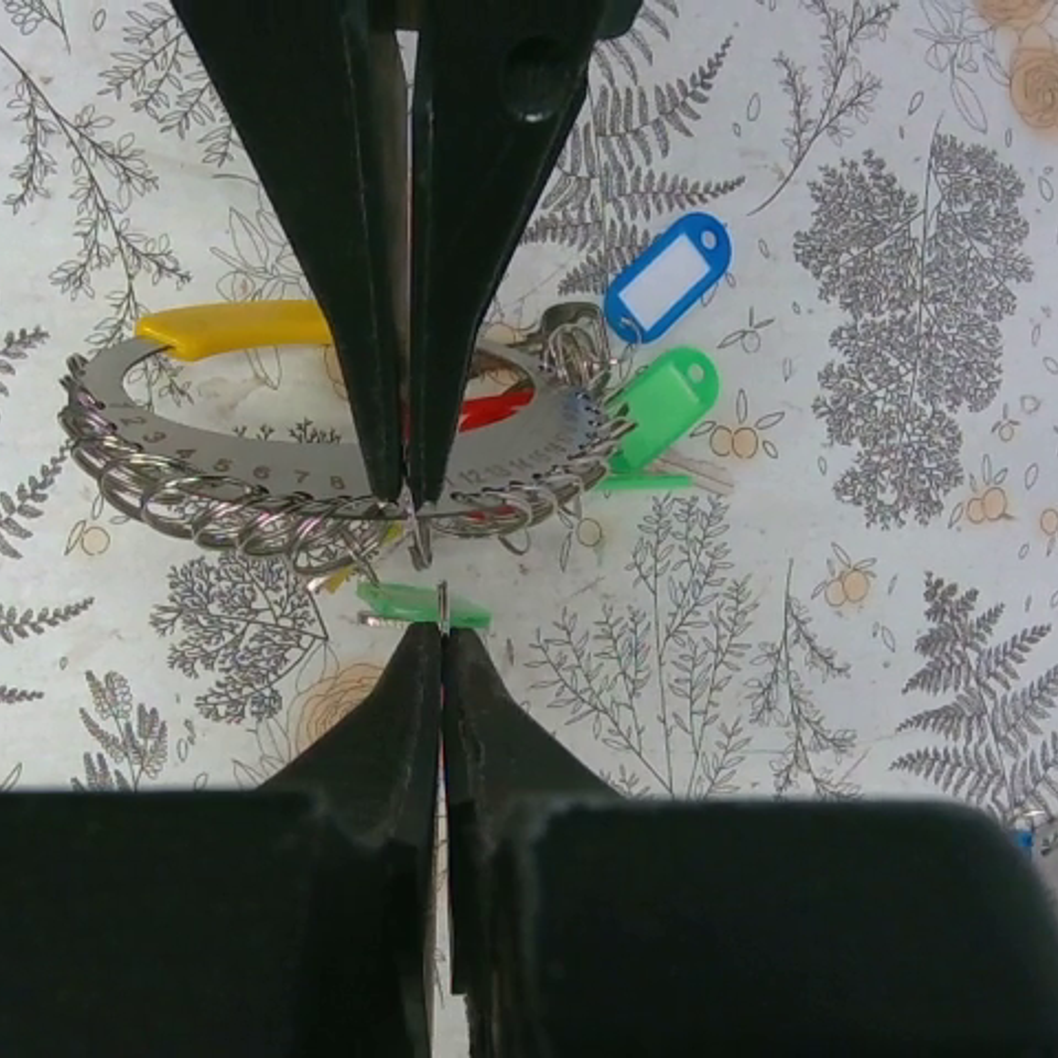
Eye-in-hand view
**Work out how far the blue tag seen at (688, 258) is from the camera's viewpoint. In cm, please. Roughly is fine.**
It's about 26 cm away.

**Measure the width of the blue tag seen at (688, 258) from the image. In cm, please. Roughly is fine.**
Around 2 cm across.

